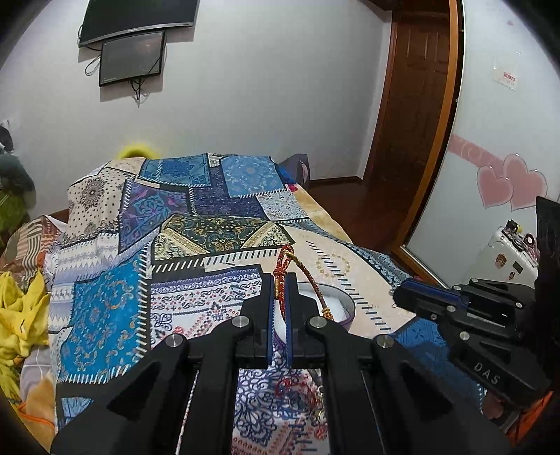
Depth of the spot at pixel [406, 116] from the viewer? 58 inches
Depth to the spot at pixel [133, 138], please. 41 inches
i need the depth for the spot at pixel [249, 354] 3 inches
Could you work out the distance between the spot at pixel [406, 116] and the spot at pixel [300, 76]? 39 inches
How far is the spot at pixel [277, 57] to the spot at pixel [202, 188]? 46 inches
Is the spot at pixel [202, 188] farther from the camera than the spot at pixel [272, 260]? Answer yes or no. Yes
